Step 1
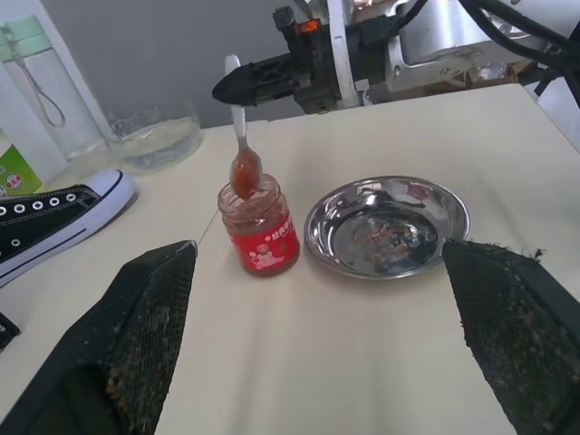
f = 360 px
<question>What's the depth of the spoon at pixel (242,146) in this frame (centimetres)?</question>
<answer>Looks like 28.3 cm.</answer>
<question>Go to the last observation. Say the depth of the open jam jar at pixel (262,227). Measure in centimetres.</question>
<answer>29.2 cm, roughly.</answer>
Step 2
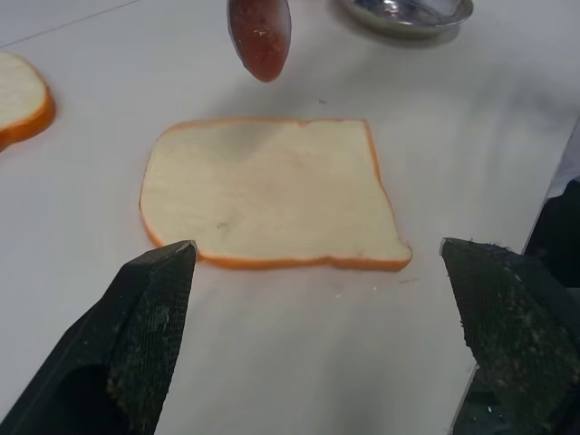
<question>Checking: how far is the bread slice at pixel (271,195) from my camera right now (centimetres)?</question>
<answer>The depth is 19.7 cm.</answer>
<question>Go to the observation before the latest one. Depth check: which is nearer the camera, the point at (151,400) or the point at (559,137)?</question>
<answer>The point at (151,400) sits closer.</answer>
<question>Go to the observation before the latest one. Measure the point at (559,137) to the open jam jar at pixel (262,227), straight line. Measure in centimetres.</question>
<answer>That's roughly 35.4 cm.</answer>
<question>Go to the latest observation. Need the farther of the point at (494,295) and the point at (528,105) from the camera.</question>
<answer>The point at (528,105).</answer>
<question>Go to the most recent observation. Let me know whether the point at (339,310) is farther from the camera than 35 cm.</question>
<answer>no</answer>
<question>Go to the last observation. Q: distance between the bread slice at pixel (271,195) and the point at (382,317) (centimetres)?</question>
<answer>Close to 8.5 cm.</answer>
